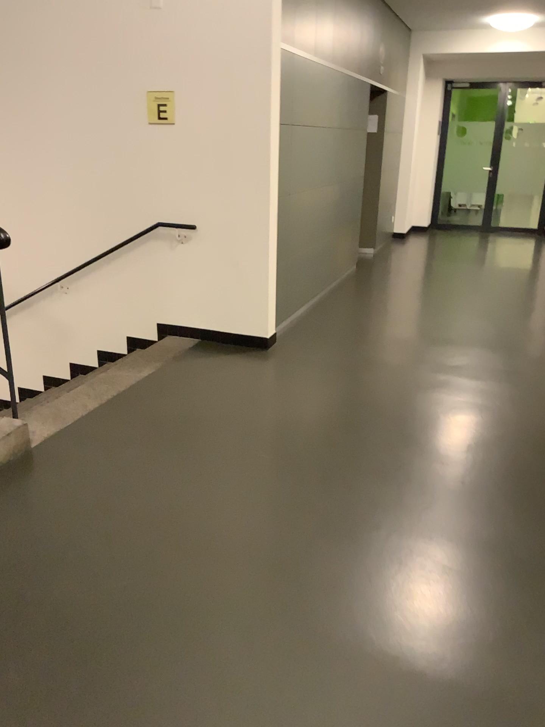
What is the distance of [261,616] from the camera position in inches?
78.6

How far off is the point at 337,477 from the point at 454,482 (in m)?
0.54

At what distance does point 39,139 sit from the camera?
4.70m

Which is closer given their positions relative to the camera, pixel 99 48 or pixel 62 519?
pixel 62 519

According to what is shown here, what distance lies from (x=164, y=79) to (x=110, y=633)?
3649mm

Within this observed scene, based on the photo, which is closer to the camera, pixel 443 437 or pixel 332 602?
pixel 332 602

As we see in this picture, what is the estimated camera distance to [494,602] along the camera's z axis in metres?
2.08

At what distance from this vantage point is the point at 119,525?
8.03 ft

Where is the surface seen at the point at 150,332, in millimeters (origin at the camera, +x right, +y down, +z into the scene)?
(-993, -191, 4953)

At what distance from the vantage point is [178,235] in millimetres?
4582

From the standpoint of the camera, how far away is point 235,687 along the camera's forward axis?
1.74 meters

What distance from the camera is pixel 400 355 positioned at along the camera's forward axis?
4434 millimetres

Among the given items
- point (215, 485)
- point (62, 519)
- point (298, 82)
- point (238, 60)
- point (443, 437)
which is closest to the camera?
point (62, 519)

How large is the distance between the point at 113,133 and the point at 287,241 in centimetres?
153

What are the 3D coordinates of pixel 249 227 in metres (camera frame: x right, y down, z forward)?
(-0.15, -0.92, 4.34)

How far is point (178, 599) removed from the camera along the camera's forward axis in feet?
6.77

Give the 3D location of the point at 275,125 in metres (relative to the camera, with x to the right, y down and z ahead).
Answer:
(0.03, -1.58, 4.12)

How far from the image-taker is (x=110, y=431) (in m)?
3.24

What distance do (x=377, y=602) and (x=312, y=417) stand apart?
57.9 inches

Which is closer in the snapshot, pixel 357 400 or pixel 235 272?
pixel 357 400

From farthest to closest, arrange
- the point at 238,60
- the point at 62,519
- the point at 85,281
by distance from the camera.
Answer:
the point at 85,281
the point at 238,60
the point at 62,519

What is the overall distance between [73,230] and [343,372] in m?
2.50

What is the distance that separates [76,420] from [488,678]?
241 cm
